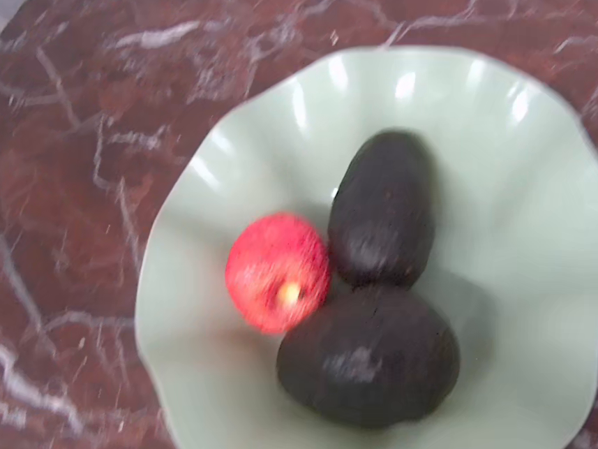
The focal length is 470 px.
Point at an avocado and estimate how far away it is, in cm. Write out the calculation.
Pixel: (368, 362)
Endpoints: (296, 400), (447, 324)
Span in the image = √((447 - 296)² + (400 - 324)²) = 169 px
Physical span ≈ 7.8 cm
Depth = focal length · physical span / span in the image = 470 · 7.8 / 169 = 21.7 cm
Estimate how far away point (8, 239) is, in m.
0.38
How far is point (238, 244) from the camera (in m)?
0.24
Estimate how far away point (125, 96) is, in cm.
41.1
